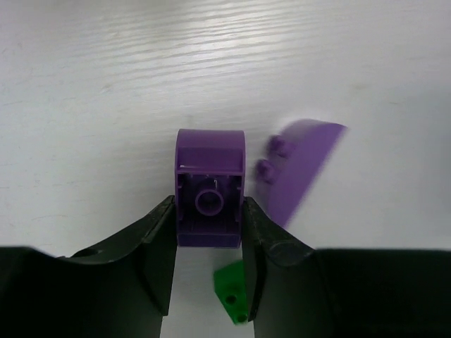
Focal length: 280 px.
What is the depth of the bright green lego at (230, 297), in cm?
17.3
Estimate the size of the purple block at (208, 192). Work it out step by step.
Physical size ≈ 5.8 cm
Edge pixels: (207, 246), (211, 130)
Size in pixels = √((211 - 207)² + (246 - 130)²) = 116 px
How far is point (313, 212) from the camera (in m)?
0.18
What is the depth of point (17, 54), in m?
0.15
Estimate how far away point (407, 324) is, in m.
0.03
